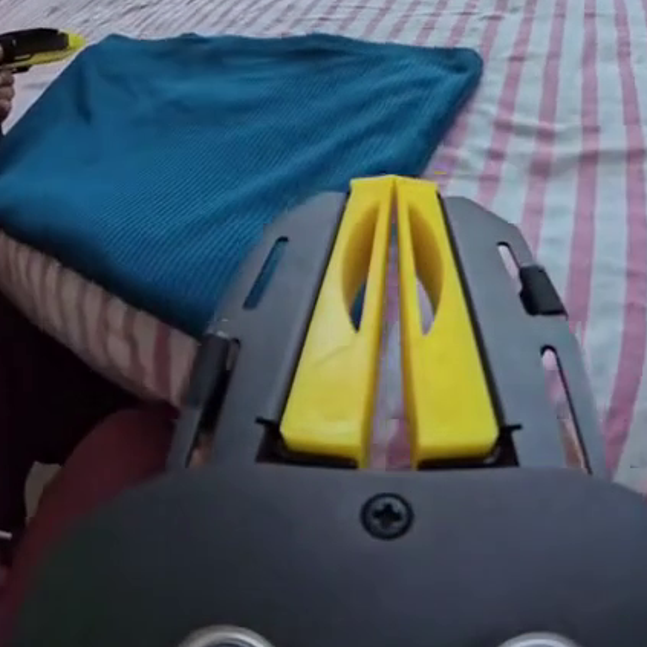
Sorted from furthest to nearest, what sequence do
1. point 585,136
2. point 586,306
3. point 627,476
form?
point 585,136 → point 586,306 → point 627,476

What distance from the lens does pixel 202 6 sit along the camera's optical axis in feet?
2.037

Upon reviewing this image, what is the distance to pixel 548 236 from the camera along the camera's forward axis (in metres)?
0.280

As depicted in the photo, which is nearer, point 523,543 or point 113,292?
point 523,543

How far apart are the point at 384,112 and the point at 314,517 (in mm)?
375

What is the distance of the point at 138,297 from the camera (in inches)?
12.89

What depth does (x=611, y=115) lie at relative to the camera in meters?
0.301

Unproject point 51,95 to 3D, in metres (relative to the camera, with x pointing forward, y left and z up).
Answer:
(0.562, 0.461, 0.325)

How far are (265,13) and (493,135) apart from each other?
0.452m

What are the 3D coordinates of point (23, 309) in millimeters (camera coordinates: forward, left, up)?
(510, 397, -10)

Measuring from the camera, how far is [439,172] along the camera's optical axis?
33.8 centimetres

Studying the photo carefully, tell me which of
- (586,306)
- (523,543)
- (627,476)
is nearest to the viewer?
(523,543)

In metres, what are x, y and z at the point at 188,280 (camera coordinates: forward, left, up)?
(0.311, 0.099, 0.028)

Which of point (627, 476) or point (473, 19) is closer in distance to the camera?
point (627, 476)

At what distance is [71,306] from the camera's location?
0.408m

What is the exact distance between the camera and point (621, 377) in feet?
0.753

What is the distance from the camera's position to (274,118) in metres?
0.410

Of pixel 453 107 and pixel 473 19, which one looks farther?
pixel 473 19

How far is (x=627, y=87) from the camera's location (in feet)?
1.000

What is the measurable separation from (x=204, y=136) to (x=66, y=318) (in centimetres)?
24.3

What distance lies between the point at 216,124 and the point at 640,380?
0.454 meters

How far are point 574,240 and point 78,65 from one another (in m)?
0.789

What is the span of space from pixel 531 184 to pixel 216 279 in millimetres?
259
